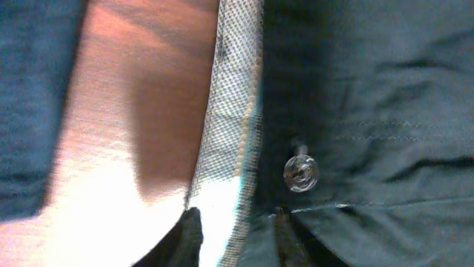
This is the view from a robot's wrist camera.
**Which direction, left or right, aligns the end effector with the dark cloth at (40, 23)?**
left

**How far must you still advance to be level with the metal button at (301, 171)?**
about 1.2 in

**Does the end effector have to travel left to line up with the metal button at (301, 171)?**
no

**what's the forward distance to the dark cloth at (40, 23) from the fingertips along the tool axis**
about 0.8 in

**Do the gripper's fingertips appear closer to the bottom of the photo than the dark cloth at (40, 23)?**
yes

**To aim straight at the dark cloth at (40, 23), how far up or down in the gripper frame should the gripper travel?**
up: 2.8 in

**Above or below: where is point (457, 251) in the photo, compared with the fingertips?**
below

